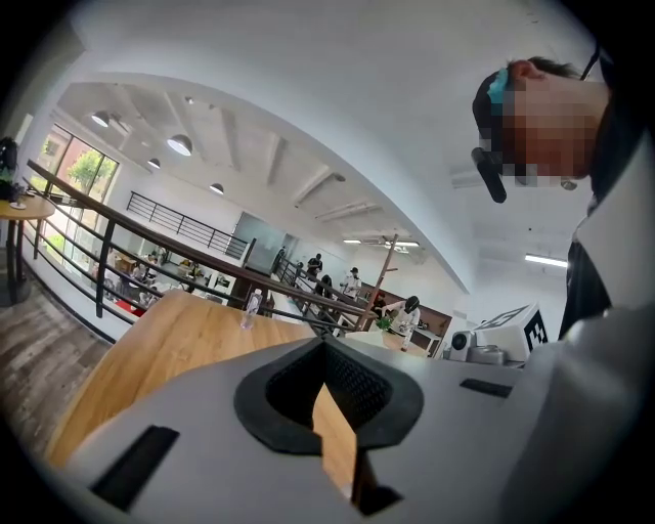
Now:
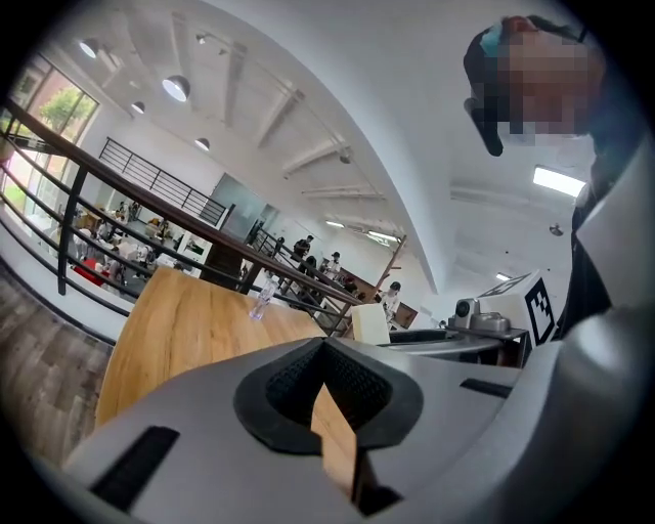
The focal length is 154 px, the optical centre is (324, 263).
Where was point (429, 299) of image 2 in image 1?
[461, 301]
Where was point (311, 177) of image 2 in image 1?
[320, 201]
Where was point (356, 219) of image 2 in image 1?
[371, 232]
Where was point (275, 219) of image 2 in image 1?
[296, 246]
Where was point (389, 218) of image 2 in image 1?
[400, 225]
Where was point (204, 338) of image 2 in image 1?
[192, 336]
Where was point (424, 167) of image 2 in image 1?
[412, 164]
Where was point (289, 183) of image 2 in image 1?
[302, 211]
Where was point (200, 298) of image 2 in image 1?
[199, 311]
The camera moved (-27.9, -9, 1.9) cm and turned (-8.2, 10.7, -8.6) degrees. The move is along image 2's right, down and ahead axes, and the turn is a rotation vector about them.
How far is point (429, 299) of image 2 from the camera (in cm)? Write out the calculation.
Same point in image 1: (461, 301)
Lens distortion: too large to triangulate
Depth: about 401.0 cm
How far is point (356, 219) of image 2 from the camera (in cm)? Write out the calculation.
Same point in image 1: (371, 232)
Lens distortion: small
Without the rotation = (371, 232) rotated by (8.2, -10.7, 8.6) degrees = (348, 215)
Disparity in x = 348 - 356 = -8 px, too small to triangulate
Depth: about 548.8 cm
